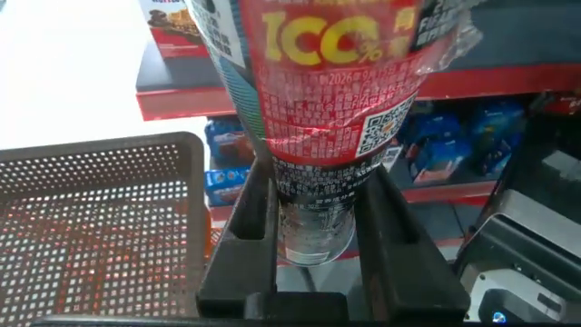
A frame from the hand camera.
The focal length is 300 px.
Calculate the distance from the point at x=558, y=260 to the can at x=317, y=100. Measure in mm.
519 mm.
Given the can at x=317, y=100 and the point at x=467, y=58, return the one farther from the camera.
The point at x=467, y=58.
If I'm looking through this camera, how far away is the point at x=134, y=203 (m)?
0.452 m.
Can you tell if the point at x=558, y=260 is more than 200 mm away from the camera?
Yes.
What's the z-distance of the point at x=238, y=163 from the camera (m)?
0.782 m.
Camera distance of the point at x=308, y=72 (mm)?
49 mm.
